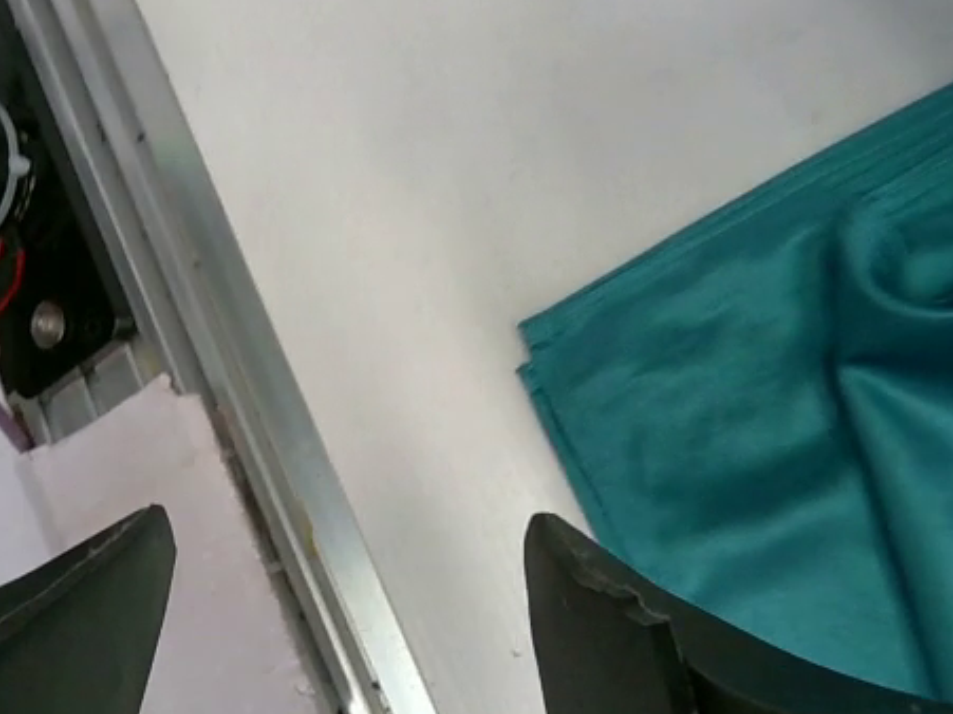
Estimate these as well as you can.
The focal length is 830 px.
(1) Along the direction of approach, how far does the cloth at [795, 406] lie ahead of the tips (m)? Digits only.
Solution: 0.08
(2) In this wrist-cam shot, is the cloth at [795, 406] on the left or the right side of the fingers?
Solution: right
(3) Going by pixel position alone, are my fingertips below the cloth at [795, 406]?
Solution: yes
